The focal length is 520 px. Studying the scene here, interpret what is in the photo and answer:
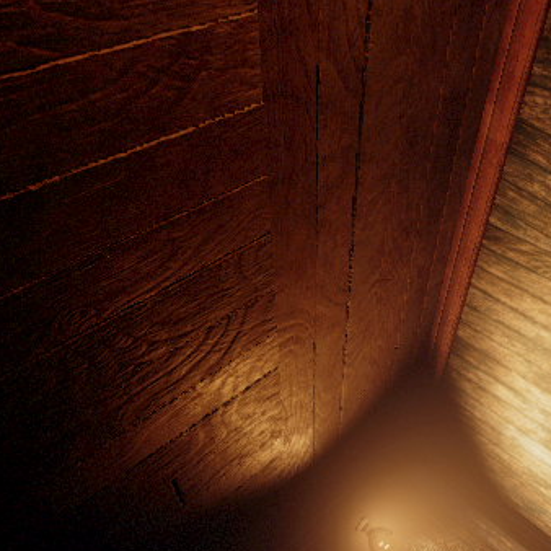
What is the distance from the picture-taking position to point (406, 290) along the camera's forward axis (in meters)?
3.95

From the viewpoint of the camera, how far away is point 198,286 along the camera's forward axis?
243 centimetres

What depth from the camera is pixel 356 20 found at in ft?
7.72

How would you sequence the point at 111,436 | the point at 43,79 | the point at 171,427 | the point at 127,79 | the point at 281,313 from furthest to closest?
1. the point at 281,313
2. the point at 171,427
3. the point at 111,436
4. the point at 127,79
5. the point at 43,79

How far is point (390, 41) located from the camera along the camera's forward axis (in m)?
2.56

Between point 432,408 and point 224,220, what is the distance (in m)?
3.82

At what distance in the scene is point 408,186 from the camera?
326 centimetres

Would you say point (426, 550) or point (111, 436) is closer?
point (111, 436)

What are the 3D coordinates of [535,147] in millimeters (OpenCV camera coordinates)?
(1669, -801, 3370)

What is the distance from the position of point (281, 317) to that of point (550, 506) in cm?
359

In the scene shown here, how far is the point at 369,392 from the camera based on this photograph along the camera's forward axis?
4.40 m

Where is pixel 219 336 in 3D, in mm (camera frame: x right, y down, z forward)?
(-286, 328, 2693)

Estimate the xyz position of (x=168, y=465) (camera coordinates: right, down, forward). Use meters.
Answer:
(-0.61, 1.10, 2.91)

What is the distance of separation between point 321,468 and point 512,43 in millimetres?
3509

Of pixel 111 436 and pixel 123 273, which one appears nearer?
pixel 123 273

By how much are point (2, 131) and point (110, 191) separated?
0.39 meters

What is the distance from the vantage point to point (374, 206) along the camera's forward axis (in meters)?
3.11

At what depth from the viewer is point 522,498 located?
4838mm

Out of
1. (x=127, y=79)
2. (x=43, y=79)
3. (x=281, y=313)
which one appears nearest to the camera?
(x=43, y=79)

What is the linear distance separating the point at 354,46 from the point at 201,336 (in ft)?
4.93

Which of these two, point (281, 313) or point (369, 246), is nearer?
point (281, 313)

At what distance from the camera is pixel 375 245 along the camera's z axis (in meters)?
3.33

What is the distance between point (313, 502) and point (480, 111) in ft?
11.9
